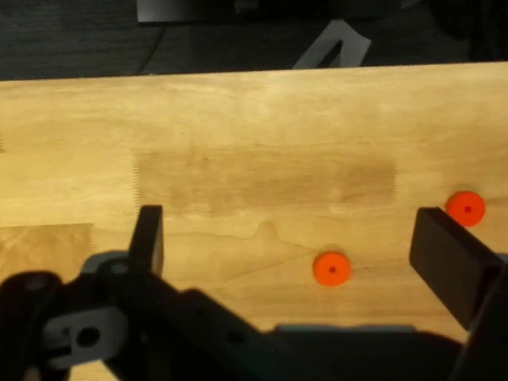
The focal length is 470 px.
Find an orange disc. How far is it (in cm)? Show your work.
Location: (332, 266)
Edges: (313, 268), (350, 268)
Size in the image = 350 - 313 = 37 px
Real size ≈ 3.8 cm
Distance = focal length × real size / size in the image = 470 × 3.8 / 37 = 48.3 cm
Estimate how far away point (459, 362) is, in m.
0.076
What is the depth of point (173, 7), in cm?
120.3
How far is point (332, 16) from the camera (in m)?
1.230
